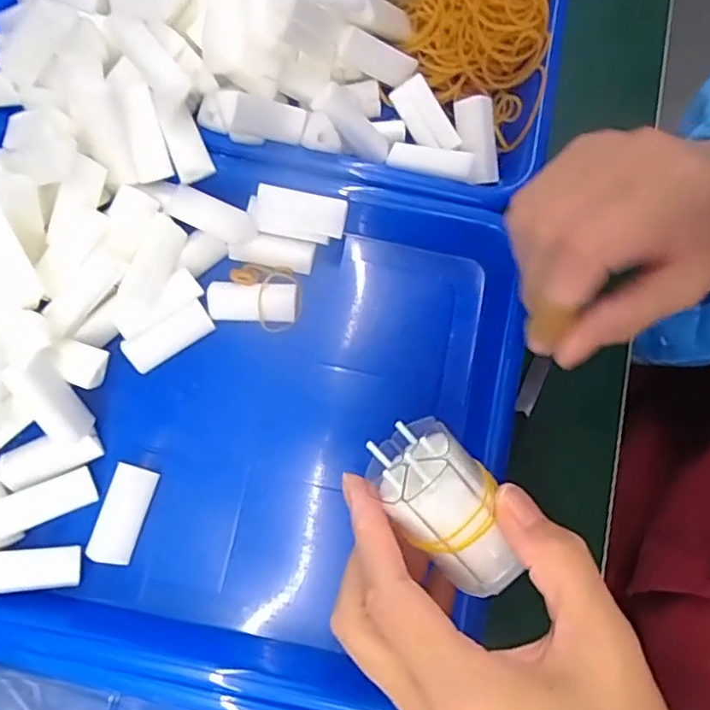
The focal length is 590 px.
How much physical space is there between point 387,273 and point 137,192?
0.442 feet

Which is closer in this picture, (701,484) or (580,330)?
(580,330)

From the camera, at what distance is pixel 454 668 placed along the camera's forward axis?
0.604 feet

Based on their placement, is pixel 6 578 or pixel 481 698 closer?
pixel 481 698

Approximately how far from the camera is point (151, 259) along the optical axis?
0.980 ft

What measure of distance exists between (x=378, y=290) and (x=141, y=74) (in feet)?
0.514

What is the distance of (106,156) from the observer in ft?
0.937

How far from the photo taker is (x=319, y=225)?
305 millimetres

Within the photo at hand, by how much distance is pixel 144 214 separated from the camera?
299mm

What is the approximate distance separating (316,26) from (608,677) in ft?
0.965

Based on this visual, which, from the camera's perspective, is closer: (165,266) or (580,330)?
(580,330)

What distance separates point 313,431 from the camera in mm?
317

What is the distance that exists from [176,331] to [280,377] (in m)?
0.059

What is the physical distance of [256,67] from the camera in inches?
11.23

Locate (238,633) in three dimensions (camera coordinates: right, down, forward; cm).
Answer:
(-5.6, 13.4, 28.3)

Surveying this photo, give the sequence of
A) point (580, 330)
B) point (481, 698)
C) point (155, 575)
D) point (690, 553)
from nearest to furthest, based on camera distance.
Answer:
point (481, 698), point (580, 330), point (690, 553), point (155, 575)

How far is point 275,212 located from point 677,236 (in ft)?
0.604

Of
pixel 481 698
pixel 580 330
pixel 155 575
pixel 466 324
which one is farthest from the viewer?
pixel 466 324

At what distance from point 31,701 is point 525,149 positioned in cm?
36.1

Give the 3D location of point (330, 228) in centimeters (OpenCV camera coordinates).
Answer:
(-1.3, -6.5, 30.5)

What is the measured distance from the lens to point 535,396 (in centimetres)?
30.7

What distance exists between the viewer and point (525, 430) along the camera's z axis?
309 mm

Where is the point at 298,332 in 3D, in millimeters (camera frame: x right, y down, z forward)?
(-30, -12, 318)
